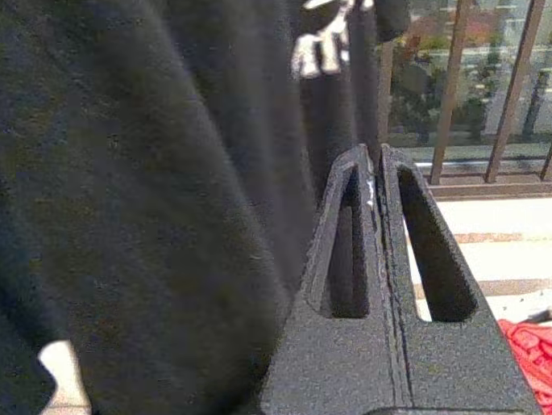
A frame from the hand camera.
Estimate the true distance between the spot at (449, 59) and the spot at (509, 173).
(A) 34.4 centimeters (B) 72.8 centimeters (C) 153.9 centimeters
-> (A)
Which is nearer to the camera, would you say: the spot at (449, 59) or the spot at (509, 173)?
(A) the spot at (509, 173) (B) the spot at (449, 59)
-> (B)
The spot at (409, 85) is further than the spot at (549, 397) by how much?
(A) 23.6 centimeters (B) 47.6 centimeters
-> (A)
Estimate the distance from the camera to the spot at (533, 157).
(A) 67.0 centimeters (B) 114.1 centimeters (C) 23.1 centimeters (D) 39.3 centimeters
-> (B)
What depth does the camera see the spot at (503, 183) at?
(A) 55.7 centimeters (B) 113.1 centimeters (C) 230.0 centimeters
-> (B)
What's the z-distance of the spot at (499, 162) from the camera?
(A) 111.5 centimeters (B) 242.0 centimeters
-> (A)
